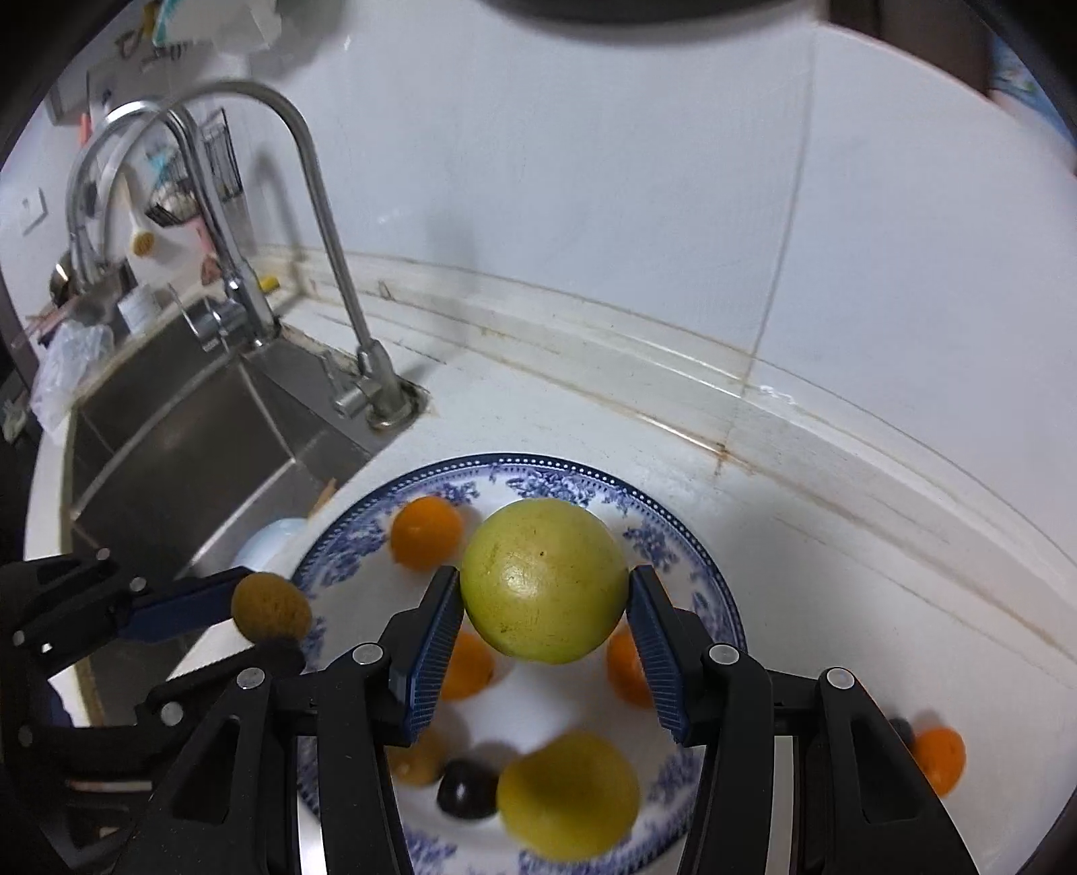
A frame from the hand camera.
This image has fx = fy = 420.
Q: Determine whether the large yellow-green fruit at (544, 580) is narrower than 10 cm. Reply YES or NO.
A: YES.
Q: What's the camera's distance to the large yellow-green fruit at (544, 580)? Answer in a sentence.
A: The camera is separated from the large yellow-green fruit at (544, 580) by 10.0 cm.
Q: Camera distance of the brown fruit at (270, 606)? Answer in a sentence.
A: Relative to the camera, the brown fruit at (270, 606) sits at a depth of 10.4 cm.
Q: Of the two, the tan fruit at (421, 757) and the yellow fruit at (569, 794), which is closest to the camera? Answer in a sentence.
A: Of the tan fruit at (421, 757) and the yellow fruit at (569, 794), the camera is closer to the yellow fruit.
